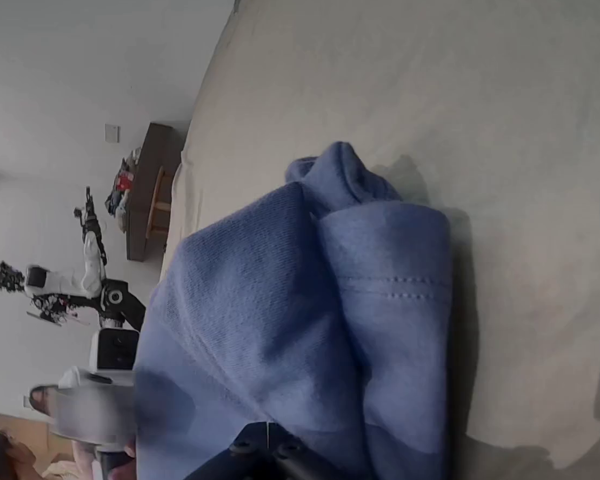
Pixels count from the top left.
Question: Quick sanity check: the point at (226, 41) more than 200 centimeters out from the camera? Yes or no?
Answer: No.

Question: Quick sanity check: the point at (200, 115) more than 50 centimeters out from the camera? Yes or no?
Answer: Yes.

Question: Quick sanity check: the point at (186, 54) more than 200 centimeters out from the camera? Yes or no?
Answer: No.

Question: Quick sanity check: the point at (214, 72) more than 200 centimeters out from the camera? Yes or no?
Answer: No.

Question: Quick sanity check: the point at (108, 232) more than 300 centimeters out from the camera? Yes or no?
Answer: No.

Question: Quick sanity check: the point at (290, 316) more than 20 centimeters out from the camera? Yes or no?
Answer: No.

